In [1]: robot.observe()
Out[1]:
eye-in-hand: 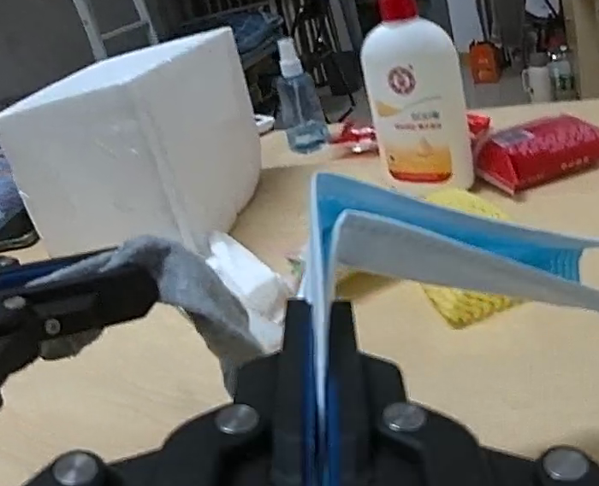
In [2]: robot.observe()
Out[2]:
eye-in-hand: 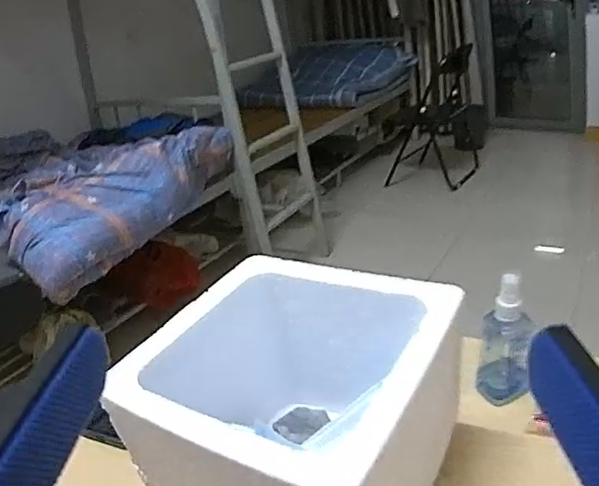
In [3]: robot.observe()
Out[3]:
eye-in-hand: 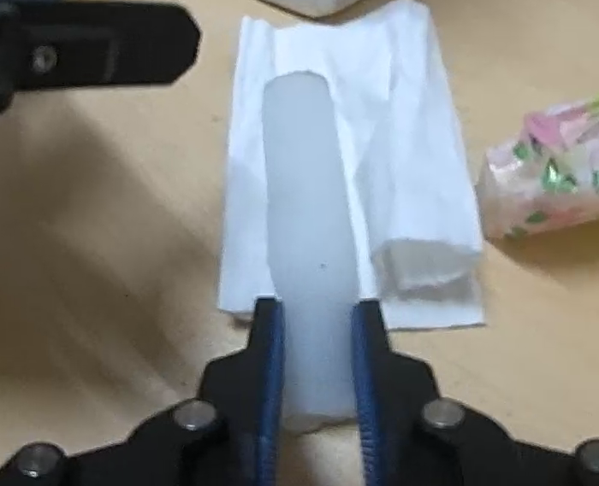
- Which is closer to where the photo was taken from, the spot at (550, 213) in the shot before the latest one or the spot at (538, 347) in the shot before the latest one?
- It's the spot at (538, 347) in the shot before the latest one.
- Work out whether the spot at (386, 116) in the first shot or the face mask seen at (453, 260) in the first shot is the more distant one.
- The more distant is the spot at (386, 116) in the first shot.
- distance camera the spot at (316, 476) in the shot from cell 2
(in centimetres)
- Its depth is about 22.3 centimetres.
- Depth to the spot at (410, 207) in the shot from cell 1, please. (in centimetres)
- Depth: 15.2 centimetres.
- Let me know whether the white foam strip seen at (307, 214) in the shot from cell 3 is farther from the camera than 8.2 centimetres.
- yep
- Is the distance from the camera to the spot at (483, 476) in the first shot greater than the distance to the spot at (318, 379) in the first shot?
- nope
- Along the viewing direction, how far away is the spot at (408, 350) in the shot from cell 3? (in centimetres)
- The depth is 13.3 centimetres.
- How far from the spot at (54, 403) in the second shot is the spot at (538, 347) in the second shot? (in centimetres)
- Roughly 9.9 centimetres.
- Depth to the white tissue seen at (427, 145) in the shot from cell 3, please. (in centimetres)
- It's roughly 13.2 centimetres from the lens.
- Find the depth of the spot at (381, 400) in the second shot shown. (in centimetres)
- It's about 26.3 centimetres away.
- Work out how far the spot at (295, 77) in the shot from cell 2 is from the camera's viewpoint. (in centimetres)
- The depth is 332.0 centimetres.
